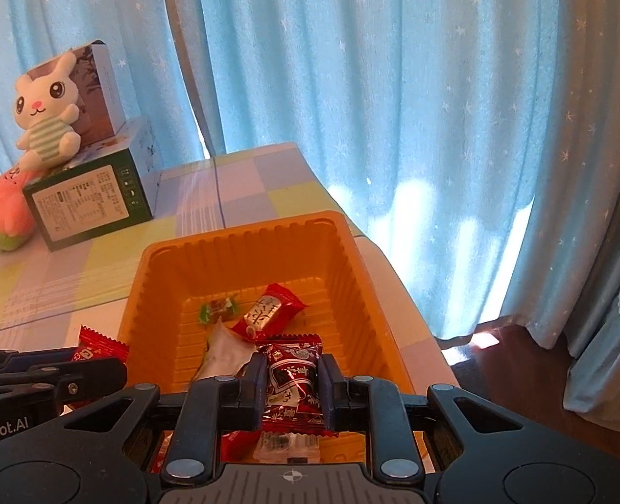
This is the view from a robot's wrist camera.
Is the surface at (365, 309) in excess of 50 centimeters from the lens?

No

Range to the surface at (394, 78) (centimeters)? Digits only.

71.3

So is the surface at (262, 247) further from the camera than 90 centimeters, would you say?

No

